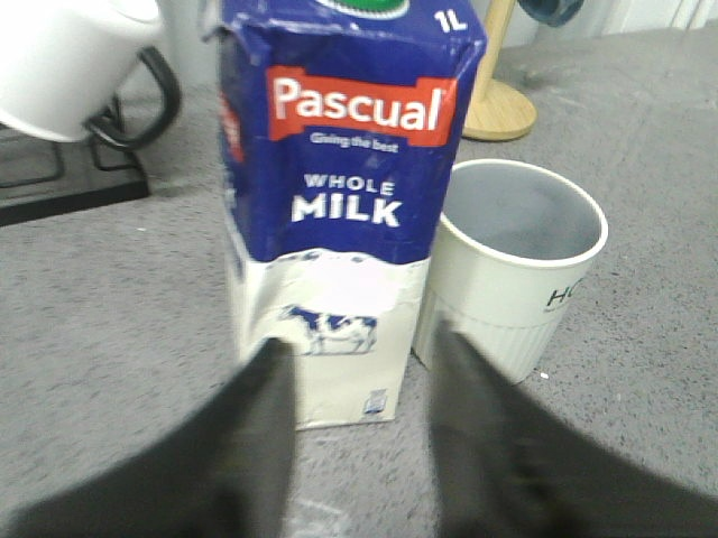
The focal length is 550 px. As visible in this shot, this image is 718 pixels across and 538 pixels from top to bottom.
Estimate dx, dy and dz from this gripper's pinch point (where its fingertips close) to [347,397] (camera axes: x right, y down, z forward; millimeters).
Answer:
(-5, 34, 130)

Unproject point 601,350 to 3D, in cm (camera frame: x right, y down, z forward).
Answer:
(15.0, 6.4, 34.5)

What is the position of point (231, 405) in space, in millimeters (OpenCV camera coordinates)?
(-20, 24, 86)

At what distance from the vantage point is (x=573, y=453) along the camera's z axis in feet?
0.222

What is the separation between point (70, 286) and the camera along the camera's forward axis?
0.321 meters

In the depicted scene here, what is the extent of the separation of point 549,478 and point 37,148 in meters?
0.435

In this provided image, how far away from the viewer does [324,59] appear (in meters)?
0.145

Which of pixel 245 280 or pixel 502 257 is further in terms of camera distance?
pixel 502 257

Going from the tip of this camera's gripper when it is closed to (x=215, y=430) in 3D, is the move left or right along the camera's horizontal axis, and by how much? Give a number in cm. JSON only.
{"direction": "left", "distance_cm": 2.0}

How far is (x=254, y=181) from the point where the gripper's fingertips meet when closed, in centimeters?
8.0

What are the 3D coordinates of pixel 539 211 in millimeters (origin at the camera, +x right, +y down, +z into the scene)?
(92, -18, 285)

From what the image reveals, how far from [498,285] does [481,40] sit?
0.115 metres

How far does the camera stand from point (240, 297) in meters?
0.209

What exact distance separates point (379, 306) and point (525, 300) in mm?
74

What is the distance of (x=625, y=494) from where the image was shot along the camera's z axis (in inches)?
2.24

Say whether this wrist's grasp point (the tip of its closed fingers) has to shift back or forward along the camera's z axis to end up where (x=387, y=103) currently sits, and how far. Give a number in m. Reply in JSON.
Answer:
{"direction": "forward", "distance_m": 0.040}

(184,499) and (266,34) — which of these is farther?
(266,34)

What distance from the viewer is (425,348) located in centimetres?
29.5

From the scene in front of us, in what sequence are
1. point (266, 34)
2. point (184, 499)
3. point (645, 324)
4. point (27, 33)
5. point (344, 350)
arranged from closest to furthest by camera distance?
point (184, 499), point (266, 34), point (344, 350), point (27, 33), point (645, 324)

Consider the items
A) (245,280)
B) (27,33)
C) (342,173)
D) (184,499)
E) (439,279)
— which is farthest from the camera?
(27,33)

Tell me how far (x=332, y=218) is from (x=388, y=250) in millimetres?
24

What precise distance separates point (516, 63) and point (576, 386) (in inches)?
20.52

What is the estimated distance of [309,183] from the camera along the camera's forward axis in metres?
0.172

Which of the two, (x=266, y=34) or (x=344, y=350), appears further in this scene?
(x=344, y=350)

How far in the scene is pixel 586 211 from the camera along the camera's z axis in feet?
0.885

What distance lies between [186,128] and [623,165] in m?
0.413

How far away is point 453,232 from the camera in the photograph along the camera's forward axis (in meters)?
0.236
